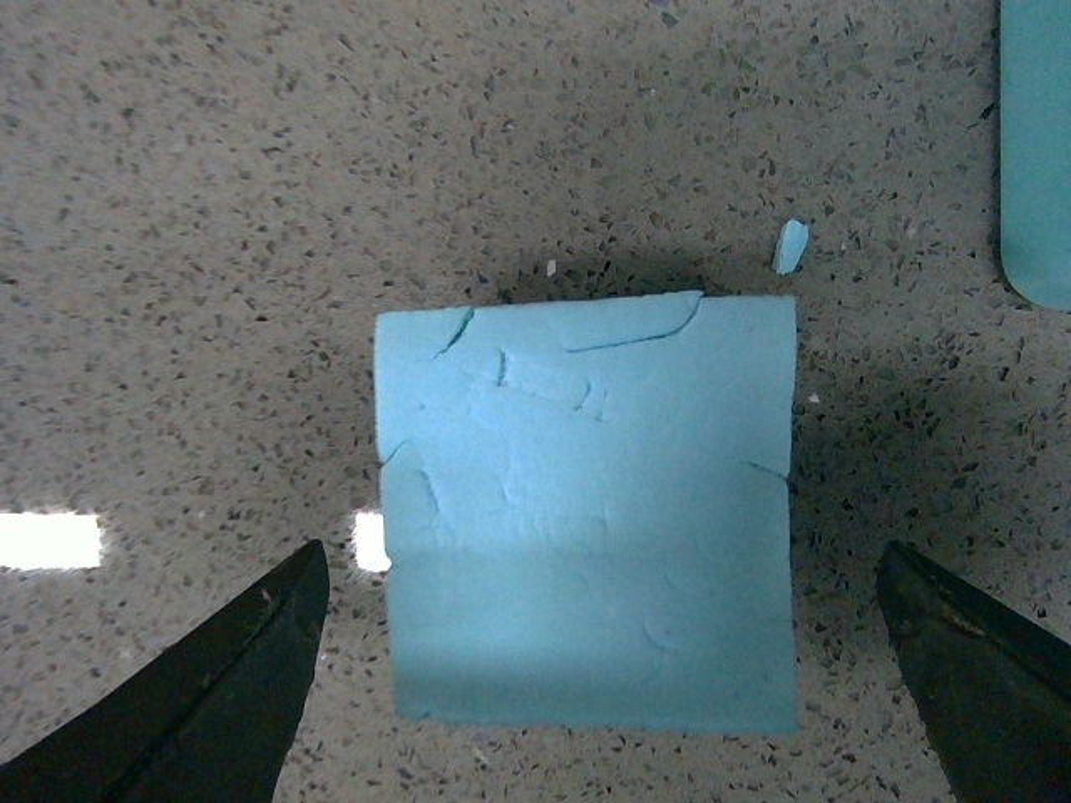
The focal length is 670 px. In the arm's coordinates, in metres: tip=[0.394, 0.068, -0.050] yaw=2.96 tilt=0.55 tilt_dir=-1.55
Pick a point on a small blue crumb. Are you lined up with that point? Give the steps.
Small blue crumb: pixel (792, 246)
Spot straight below the gripper: (588, 559)
Error right in the picture ~ 0.038 m
Error up in the picture ~ 0.057 m
Picture right, in the arm's axes = (cos(yaw), sin(yaw)) = (cos(2.96), sin(2.96)) = (-0.984, 0.181)
Picture up, in the arm's axes = (-sin(yaw), cos(yaw)) = (-0.181, -0.984)
Move = error right * picture right + error up * picture up = 0.038 * (-0.984, 0.181) + 0.057 * (-0.181, -0.984) = (-0.048, -0.049) m
Goal = tip + move = (0.394, 0.068) + (-0.048, -0.049) = (0.346, 0.019) m
Length of the move = sqrt((-0.048)**2 + (-0.049)**2) = 0.069 m
Lined up (within 0.02 m)? 0.069 >= 0.02, so no
